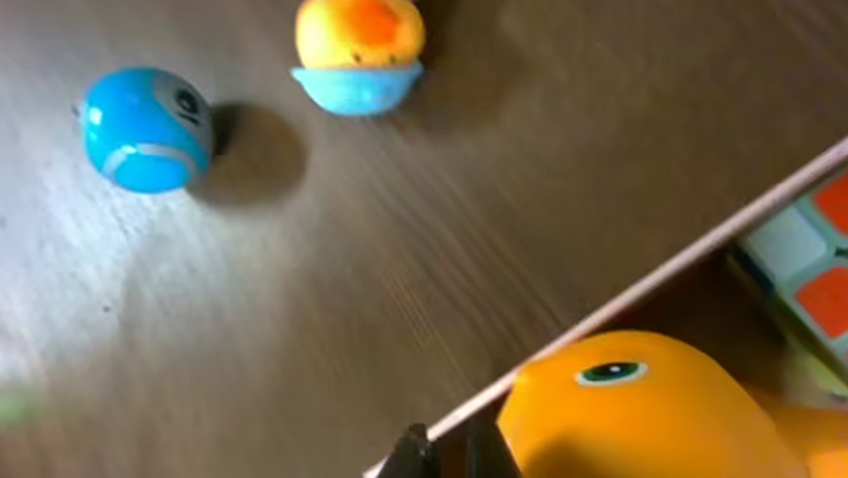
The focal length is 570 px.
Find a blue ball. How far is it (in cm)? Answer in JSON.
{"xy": [145, 113], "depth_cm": 25.7}
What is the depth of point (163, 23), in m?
0.329
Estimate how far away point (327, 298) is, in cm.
27.2
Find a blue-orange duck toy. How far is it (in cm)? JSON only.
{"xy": [360, 29], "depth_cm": 22.9}
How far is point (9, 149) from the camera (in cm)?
36.2
